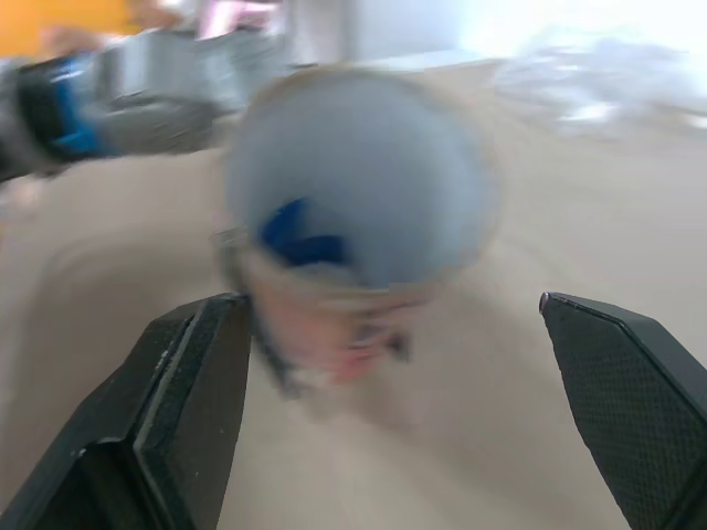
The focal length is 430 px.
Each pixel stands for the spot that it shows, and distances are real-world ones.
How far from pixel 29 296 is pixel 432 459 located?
25.7 cm

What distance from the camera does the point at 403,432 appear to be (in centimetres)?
18.2

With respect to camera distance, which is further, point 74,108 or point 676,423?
point 74,108

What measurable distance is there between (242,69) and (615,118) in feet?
1.45

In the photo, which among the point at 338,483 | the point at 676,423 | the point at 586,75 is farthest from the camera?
the point at 586,75

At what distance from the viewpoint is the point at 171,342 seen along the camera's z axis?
0.07 m

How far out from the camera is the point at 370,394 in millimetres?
198

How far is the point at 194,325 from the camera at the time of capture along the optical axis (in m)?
0.07

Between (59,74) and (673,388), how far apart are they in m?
0.29

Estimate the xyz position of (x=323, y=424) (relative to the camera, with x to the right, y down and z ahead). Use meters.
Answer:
(-0.014, 0.068, 0.187)

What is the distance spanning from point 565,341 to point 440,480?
0.09m

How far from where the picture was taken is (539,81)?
0.53m

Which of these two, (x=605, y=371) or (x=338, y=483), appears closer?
(x=605, y=371)

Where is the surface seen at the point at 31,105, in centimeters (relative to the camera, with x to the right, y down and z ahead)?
(-17.7, -8.8, 23.1)

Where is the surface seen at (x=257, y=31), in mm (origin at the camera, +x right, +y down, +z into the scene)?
(-47, -113, 204)

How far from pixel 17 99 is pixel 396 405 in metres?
0.26

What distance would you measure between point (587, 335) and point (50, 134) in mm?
283

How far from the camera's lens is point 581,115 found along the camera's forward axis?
0.48 metres

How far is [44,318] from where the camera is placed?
0.25 m

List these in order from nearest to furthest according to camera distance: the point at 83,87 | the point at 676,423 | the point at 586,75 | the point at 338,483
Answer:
the point at 676,423
the point at 338,483
the point at 83,87
the point at 586,75

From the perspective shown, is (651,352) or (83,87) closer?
(651,352)

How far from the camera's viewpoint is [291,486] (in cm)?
16.3

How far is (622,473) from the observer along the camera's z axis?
72 millimetres
